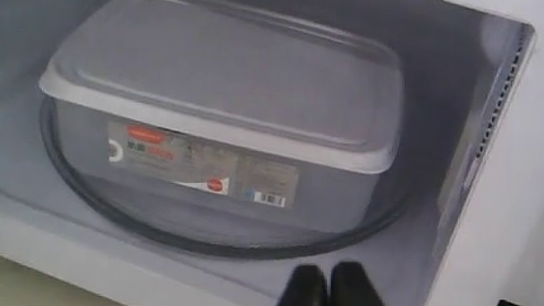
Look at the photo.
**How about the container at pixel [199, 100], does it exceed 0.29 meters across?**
No

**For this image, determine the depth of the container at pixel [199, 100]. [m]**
Estimated at 0.329 meters.

